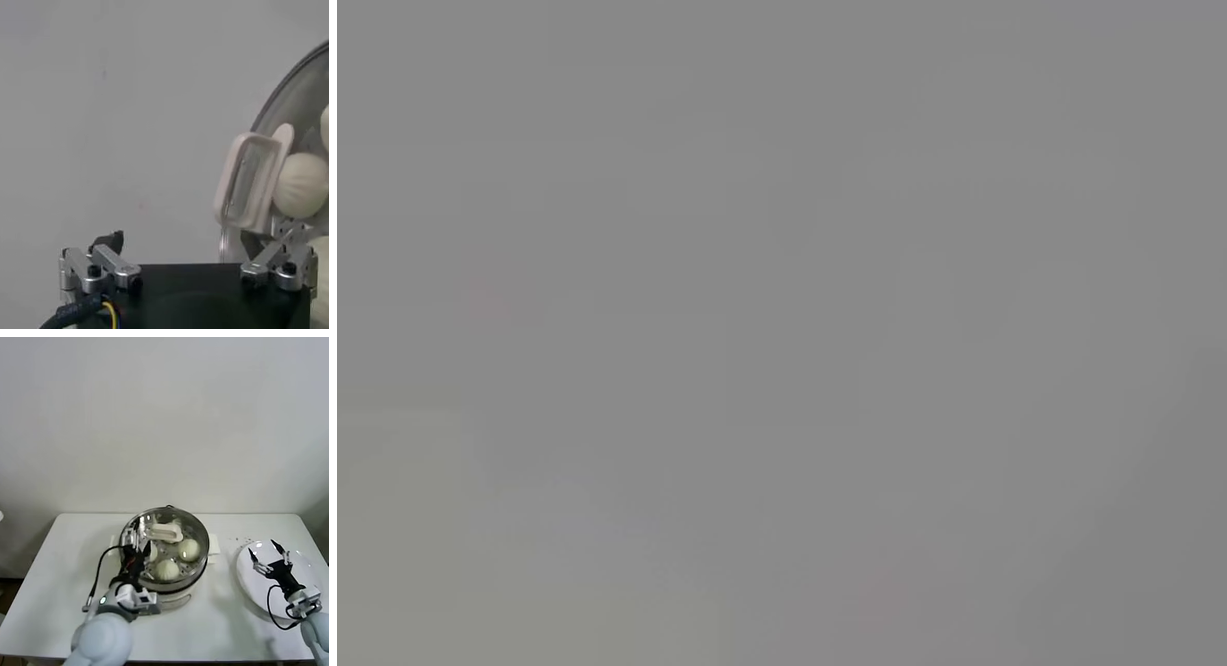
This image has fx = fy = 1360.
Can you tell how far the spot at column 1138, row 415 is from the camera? About 19.7 inches.
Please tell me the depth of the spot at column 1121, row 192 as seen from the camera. About 19.7 inches.
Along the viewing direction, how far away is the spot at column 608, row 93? About 20.8 inches.
